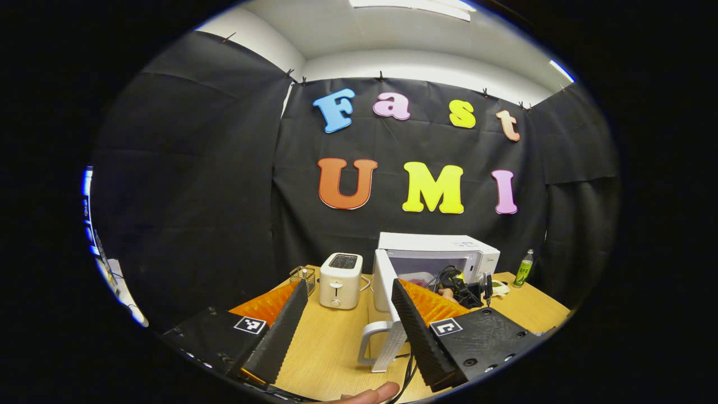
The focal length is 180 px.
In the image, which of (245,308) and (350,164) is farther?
(350,164)

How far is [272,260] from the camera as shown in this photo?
84.3 centimetres

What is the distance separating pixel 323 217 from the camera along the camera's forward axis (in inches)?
34.84

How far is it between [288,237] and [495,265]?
0.924m

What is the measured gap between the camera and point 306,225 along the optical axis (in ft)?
2.905

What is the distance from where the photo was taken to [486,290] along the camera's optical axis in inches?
11.72

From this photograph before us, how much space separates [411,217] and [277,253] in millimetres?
741

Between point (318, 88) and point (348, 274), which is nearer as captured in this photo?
point (348, 274)

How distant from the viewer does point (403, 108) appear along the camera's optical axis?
0.900 meters

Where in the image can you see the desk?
(331, 341)

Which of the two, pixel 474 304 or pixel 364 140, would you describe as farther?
pixel 364 140

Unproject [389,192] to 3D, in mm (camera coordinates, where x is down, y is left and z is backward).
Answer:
(-70, -159, -880)

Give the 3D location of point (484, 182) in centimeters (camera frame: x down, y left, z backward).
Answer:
(-13.9, -69.4, -79.4)

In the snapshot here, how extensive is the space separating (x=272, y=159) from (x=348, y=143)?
417 mm

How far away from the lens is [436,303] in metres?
0.094

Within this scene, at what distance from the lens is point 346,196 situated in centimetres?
88.9

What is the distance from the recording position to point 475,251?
435mm

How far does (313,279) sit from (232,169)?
2.076 ft
